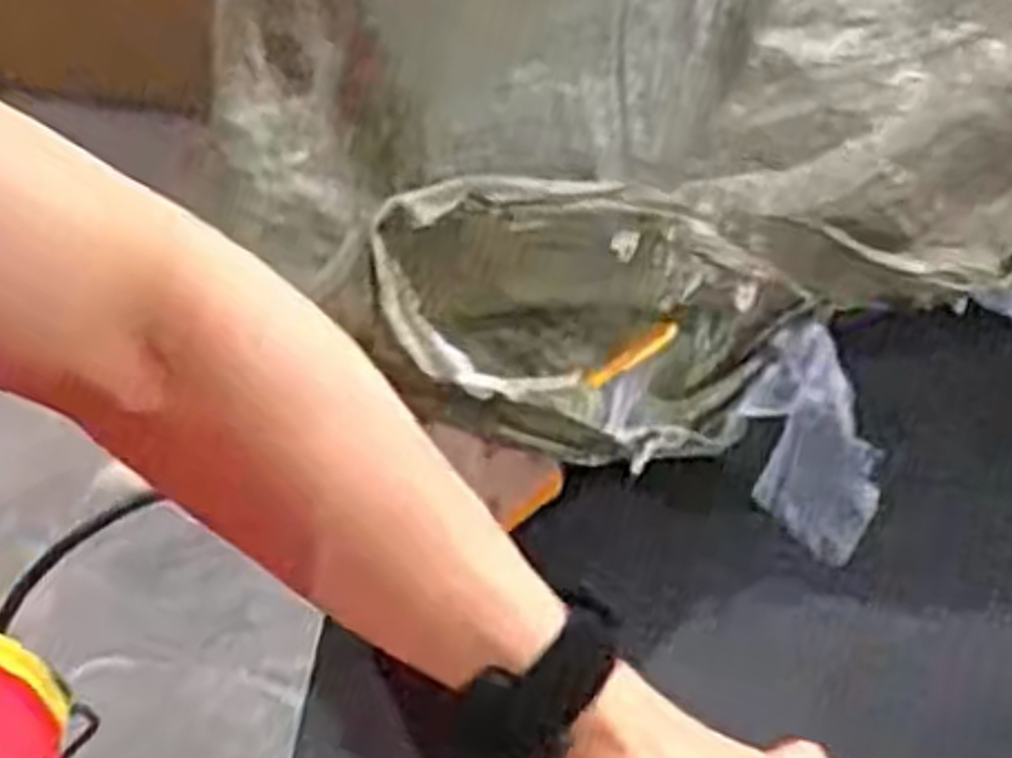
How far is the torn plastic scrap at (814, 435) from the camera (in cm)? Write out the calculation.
Opposite edges: (773, 340), (859, 542)
True span ~ 9.7 cm
Span in the image = sqrt((859 - 773)**2 + (542 - 340)**2) = 220 px
Focal length ~ 1380 px
Distance from the camera = focal length * true span / span in the image = 1380 * 9.7 / 220 = 60.8 cm
